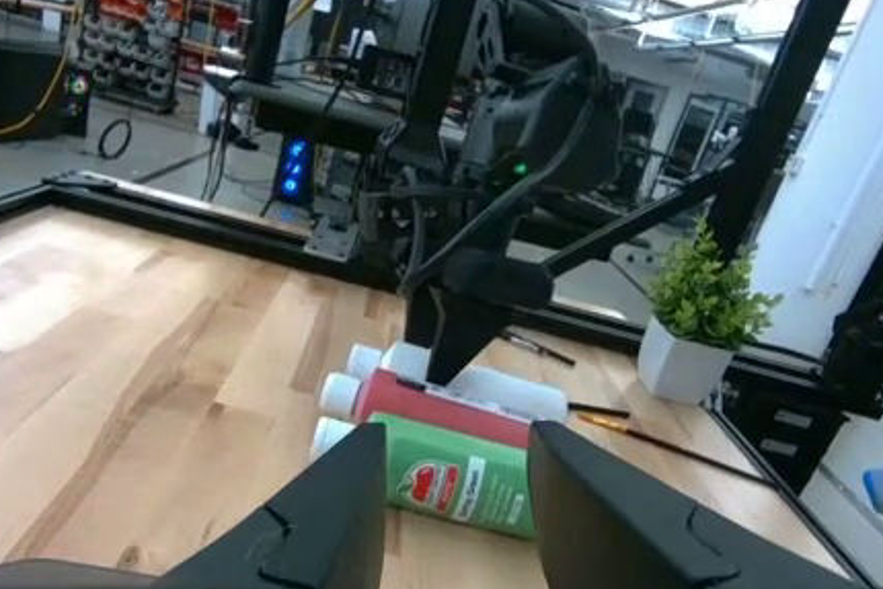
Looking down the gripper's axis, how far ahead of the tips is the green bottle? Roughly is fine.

222 millimetres

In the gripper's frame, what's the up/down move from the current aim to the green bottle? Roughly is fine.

Down: 145 millimetres

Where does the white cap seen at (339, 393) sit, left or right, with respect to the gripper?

Left

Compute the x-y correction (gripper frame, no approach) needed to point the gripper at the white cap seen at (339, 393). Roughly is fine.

Left: 53 millimetres, down: 135 millimetres

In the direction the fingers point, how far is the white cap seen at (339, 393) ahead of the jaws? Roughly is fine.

305 millimetres

